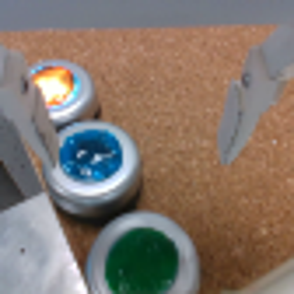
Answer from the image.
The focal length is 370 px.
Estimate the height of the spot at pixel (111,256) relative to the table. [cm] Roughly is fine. It's 4 centimeters up.
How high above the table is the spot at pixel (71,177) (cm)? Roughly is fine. Its height is 4 centimeters.
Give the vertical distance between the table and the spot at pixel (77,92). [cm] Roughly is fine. It's 4 centimeters up.
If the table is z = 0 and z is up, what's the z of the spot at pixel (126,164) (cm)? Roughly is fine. It's 4 centimeters up.
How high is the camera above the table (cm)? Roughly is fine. It's 25 centimeters up.
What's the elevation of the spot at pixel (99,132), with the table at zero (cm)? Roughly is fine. It's 4 centimeters up.
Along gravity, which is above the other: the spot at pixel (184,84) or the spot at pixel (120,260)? It's the spot at pixel (120,260).
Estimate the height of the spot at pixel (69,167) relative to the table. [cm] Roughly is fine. Its height is 4 centimeters.
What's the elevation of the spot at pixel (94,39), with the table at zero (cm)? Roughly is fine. Its height is 0 centimeters.
